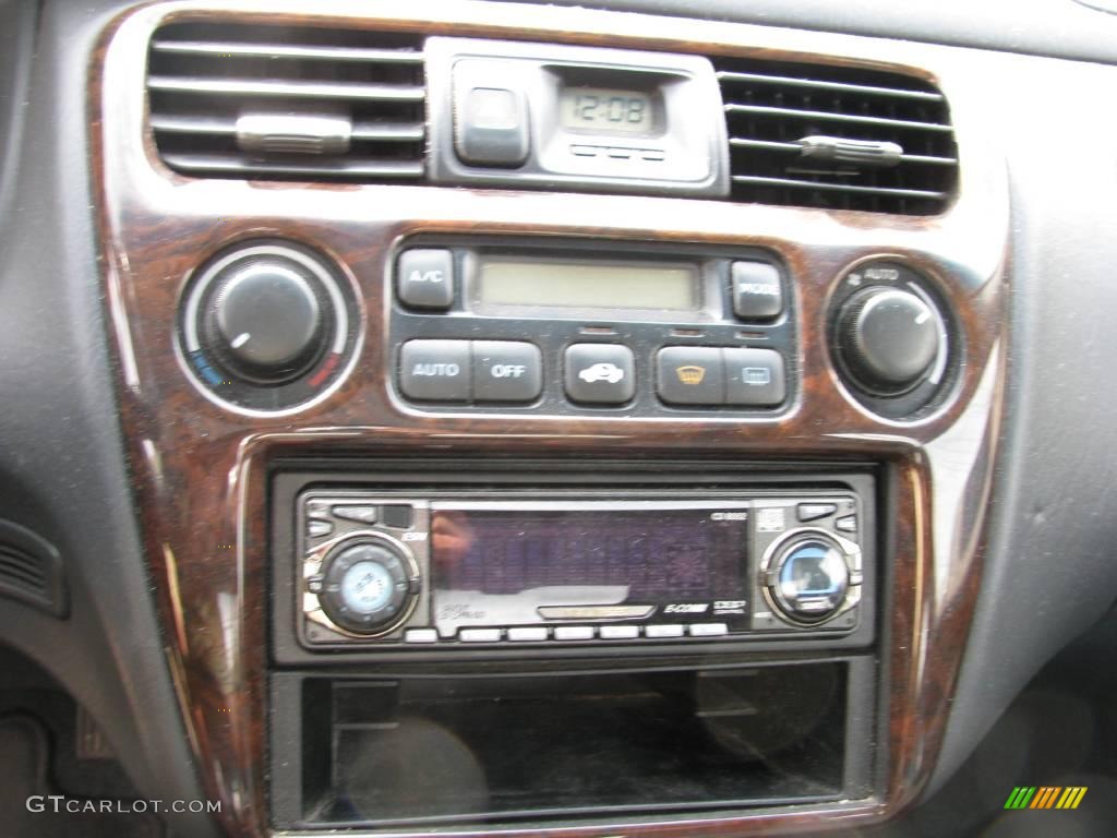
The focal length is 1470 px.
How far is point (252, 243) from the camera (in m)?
0.428
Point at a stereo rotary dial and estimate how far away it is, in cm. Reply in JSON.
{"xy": [368, 585], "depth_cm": 43.0}
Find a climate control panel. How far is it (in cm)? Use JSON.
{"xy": [591, 327], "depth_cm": 44.0}
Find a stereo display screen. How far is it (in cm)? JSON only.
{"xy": [587, 565], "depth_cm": 44.4}
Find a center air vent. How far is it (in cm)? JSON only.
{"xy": [288, 102], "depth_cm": 44.0}
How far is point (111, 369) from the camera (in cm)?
42.3
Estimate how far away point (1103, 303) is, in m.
0.495
